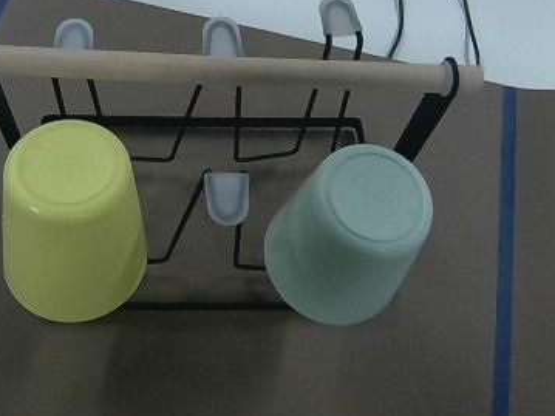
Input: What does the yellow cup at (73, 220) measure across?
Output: 6.5cm.
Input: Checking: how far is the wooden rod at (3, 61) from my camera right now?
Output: 33.1cm.
